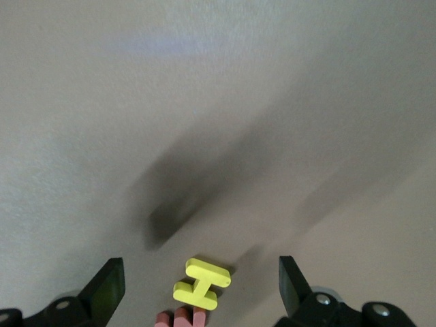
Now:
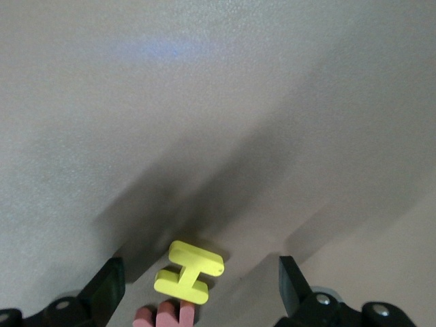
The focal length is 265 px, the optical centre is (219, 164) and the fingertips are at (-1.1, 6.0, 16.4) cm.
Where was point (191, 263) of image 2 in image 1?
[204, 277]
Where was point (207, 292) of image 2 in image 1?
[216, 300]
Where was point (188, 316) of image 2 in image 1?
[200, 320]
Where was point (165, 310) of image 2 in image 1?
[181, 315]
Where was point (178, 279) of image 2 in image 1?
[193, 290]
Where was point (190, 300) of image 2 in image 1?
[202, 307]
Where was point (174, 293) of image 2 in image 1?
[189, 301]
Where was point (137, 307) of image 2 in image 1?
[158, 312]
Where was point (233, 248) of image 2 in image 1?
[238, 264]
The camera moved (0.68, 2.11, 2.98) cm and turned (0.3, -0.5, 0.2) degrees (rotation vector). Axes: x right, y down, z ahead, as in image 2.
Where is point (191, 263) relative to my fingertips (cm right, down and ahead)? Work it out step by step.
Same point in image 1: (204, 277)
Lens distortion: small
Corrected for the turn = (204, 277) rotated by (-0.3, 0.5, -0.2) degrees = (207, 279)
Shift in x = 207 - 191 = 16 px
Pixels from centre = 207 - 219 = -12 px
Depth = (focal length * move right - pixels from centre * move ahead) / shift = (265 * 0.68 - (-12) * 2.98) / 16 = (180.2 - (-35.76)) / 16 = 215.96 / 16 = 13.5 cm
Right of the camera = (x - centre x) * depth / focal length = (191 - 219) * 13.5 / 265 = -1.4 cm
Down from the camera = (y - centre y) * depth / focal length = (263 - 164) * 13.5 / 265 = 5.0 cm
Offset = (right, down, depth) - fingertips = (-1.4, 5.0, 13.5) - (-1.1, 6.0, 16.4) = (-0.3, -1.0, -2.9) cm
Is that point where the fingertips would close? maybe
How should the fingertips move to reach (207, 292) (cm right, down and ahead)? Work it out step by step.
Same point in image 1: (216, 300)
Lens distortion: small
Corrected for the turn = (216, 300) rotated by (-0.3, 0.5, -0.2) degrees = (219, 302)
Shift in x = 219 - 207 = 12 px
Pixels from centre = 219 - 219 = 0 px
Depth = (focal length * move right - pixels from centre * move ahead) / shift = (265 * 0.68 - 0 * 2.98) / 12 = (180.2 - 0) / 12 = 180.2 / 12 = 15.0 cm
Right of the camera = (x - centre x) * depth / focal length = (207 - 219) * 15.0 / 265 = -0.7 cm
Down from the camera = (y - centre y) * depth / focal length = (292 - 164) * 15.0 / 265 = 7.2 cm
Offset = (right, down, depth) - fingertips = (-0.7, 7.2, 15.0) - (-1.1, 6.0, 16.4) = (0.4, 1.2, -1.4) cm
Is that point where the fingertips would close? maybe
